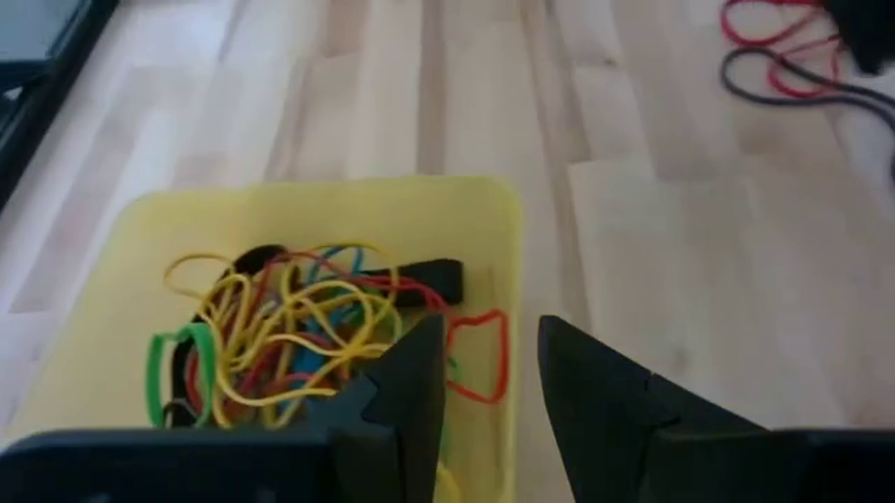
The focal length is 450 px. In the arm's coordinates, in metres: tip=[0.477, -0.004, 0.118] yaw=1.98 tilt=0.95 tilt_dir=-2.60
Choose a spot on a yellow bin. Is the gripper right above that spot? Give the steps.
Yellow bin: at (430, 217)
Where the gripper would land: (521, 429)
Offset right in the picture ≈ -0.039 m
Offset up in the picture ≈ 0.108 m
Picture right, in the arm's axes = (cos(yaw), sin(yaw)) = (cos(1.98), sin(1.98)) = (-0.398, 0.917)
Picture up, in the arm's axes = (-sin(yaw), cos(yaw)) = (-0.917, -0.398)
Move = offset right · picture right + offset up · picture up = -0.039 · (-0.398, 0.917) + 0.108 · (-0.917, -0.398) = (-0.084, -0.079) m
Target = tip + move = (0.477, -0.004) + (-0.084, -0.079) = (0.393, -0.083) m
Distance to move = √((-0.084)² + (-0.079)²) = 0.115 m
Lined up (within 0.02 m)? 0.115 ≥ 0.02, so no
